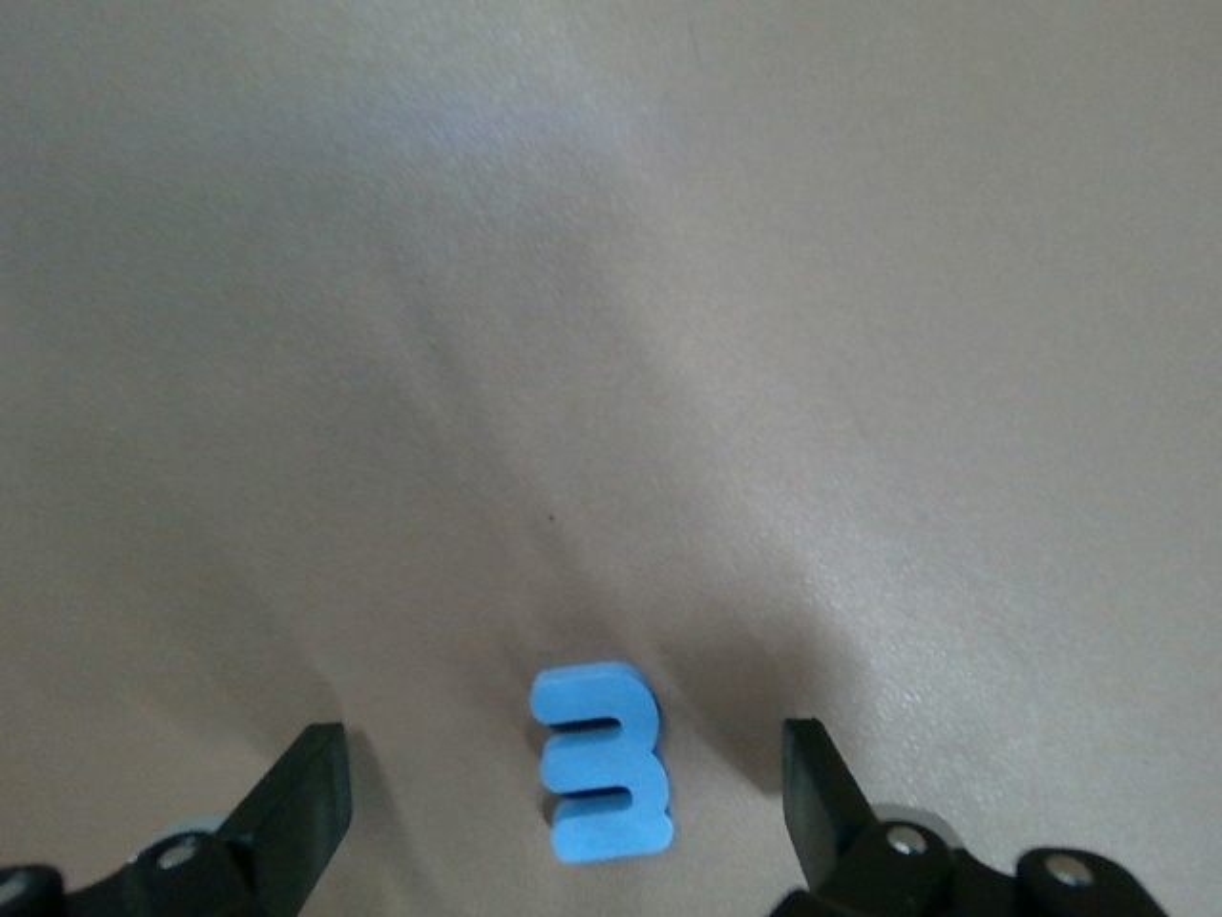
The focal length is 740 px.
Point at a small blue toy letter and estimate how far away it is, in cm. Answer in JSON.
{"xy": [600, 763], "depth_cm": 14.3}
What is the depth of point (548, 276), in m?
0.145
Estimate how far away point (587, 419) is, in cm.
14.7
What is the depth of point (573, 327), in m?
0.146
